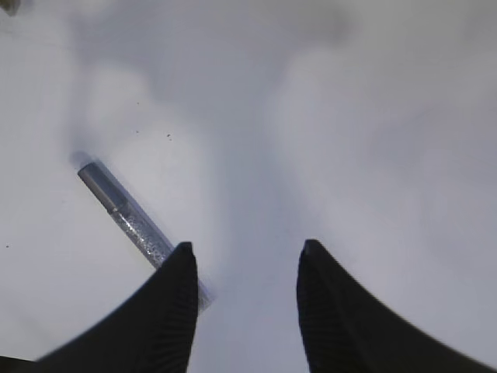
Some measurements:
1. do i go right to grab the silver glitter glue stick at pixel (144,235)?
Nope
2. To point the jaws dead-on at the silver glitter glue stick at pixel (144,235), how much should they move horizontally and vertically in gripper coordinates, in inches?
2.5 in to the left, then 2.6 in down
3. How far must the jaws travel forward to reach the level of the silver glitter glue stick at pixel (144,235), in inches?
4.3 in
